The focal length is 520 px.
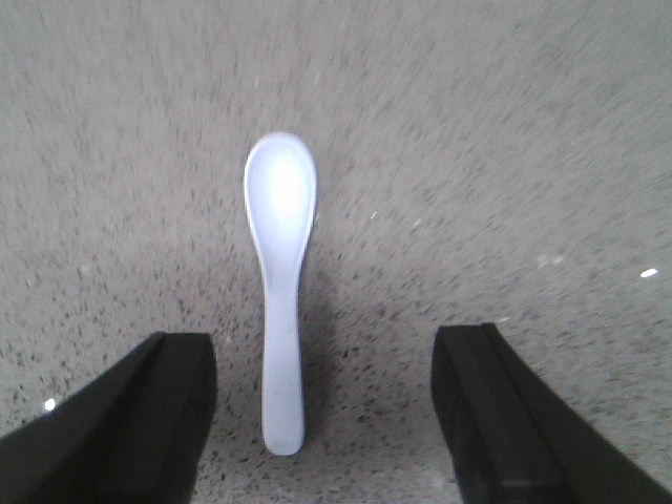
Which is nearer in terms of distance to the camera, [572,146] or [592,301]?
[592,301]

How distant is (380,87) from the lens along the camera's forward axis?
0.313 meters

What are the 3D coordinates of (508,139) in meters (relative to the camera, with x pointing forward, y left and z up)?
(0.298, -0.106, 0.053)

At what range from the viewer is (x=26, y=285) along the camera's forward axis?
26.5 centimetres

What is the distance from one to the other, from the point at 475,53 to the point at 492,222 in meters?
0.116

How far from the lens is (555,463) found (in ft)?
0.226

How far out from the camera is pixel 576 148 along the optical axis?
29.5cm

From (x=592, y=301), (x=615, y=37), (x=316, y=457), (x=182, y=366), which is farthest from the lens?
(x=615, y=37)

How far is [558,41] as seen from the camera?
0.327m

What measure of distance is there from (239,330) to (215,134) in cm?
11.5

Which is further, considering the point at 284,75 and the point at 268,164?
the point at 284,75

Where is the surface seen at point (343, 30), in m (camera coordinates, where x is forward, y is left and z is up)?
(0.331, -0.013, 0.128)

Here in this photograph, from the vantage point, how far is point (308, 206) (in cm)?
26.5

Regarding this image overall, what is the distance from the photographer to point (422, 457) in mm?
233

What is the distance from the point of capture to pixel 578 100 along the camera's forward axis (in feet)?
1.011

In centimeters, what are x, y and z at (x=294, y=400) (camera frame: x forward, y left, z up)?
(23.4, 1.3, -7.6)

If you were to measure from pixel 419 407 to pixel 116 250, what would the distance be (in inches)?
6.77

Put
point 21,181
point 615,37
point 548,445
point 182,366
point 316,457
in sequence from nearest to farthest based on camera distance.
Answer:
point 548,445, point 182,366, point 316,457, point 21,181, point 615,37

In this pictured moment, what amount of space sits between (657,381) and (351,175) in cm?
18.0

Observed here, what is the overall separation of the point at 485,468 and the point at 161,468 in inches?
1.82

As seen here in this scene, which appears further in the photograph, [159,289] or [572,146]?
[572,146]

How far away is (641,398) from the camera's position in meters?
0.243
